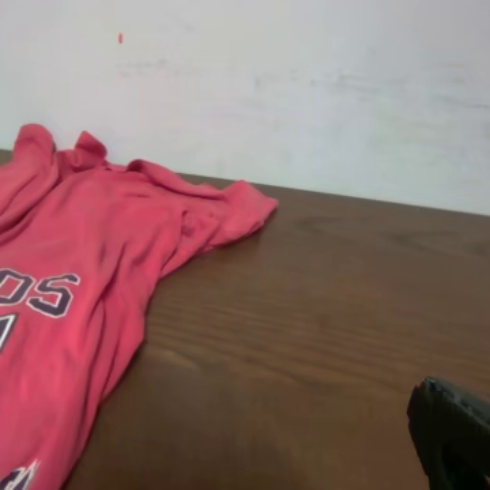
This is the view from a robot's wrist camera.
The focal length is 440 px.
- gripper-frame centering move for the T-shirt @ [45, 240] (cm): left: 14 / down: 10
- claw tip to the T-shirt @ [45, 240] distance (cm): 33
